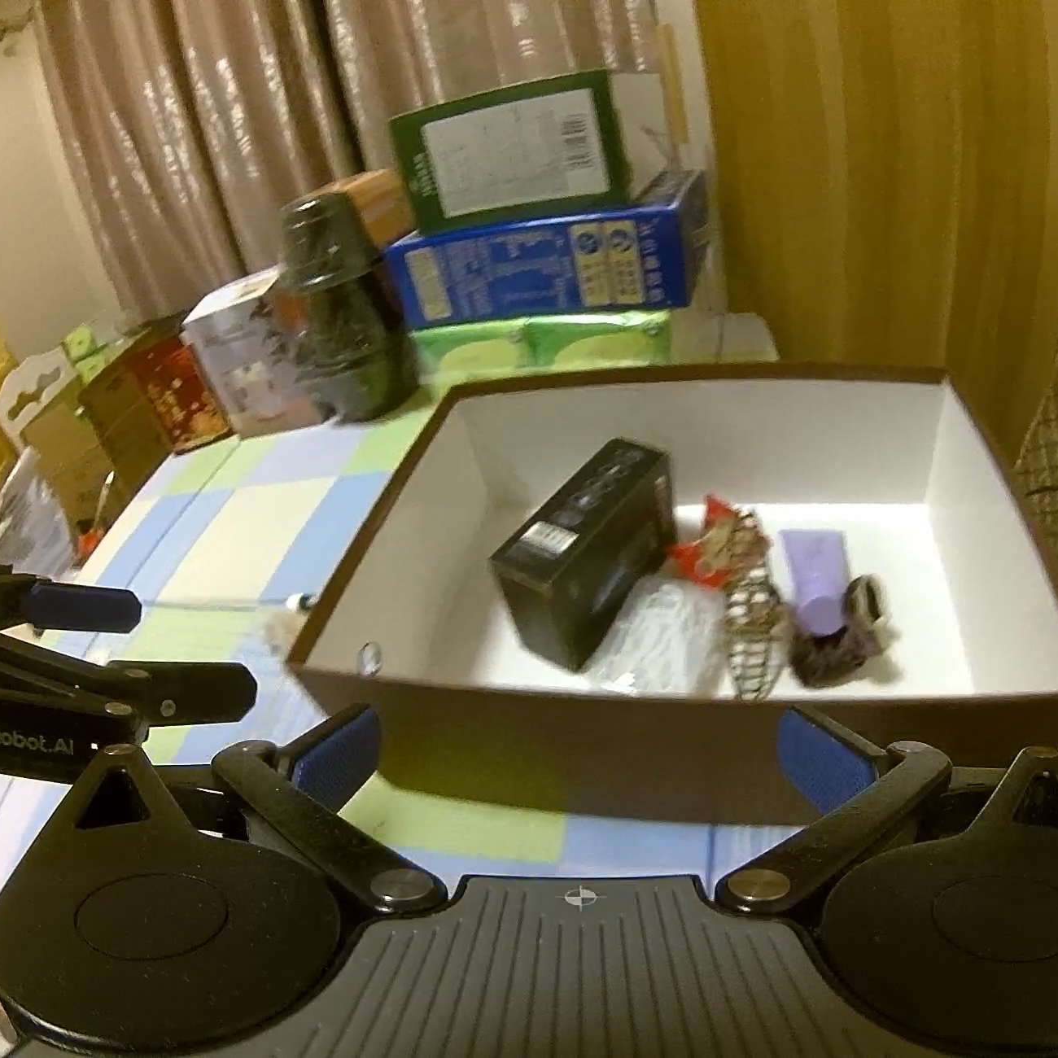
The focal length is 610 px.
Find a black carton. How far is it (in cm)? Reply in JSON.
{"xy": [565, 574], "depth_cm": 32.2}
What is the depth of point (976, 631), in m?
0.300
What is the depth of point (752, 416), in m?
0.386
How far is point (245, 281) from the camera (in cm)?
59.1
